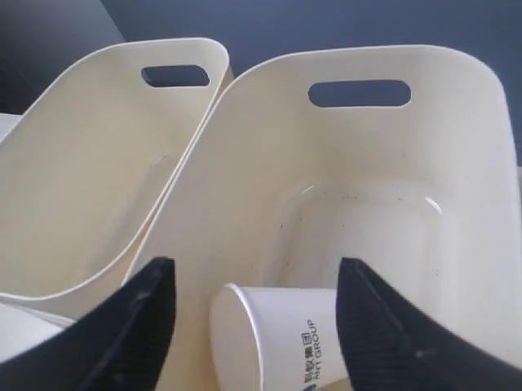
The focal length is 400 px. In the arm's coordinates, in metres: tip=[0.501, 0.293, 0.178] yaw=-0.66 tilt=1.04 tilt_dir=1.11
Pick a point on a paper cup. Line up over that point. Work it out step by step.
Paper cup: at (292, 356)
Where the gripper would land: (327, 374)
Gap right in the picture: about -0.015 m
Gap up in the picture: about 0.006 m
Picture right, in the arm's axes = (cos(yaw), sin(yaw)) = (cos(-0.66), sin(-0.66)) = (0.790, -0.613)
Picture up, in the arm's axes = (-sin(yaw), cos(yaw)) = (0.613, 0.790)
Move = gap right * picture right + gap up * picture up = -0.015 * (0.790, -0.613) + 0.006 * (0.613, 0.790) = (-0.008, 0.014) m
Target = tip + move = (0.501, 0.293) + (-0.008, 0.014) = (0.493, 0.307) m
Length of the move = sqrt((-0.008)^2 + 0.014^2) = 0.016 m
Lined up before moving (within 0.02 m)? 0.016 < 0.02, so yes
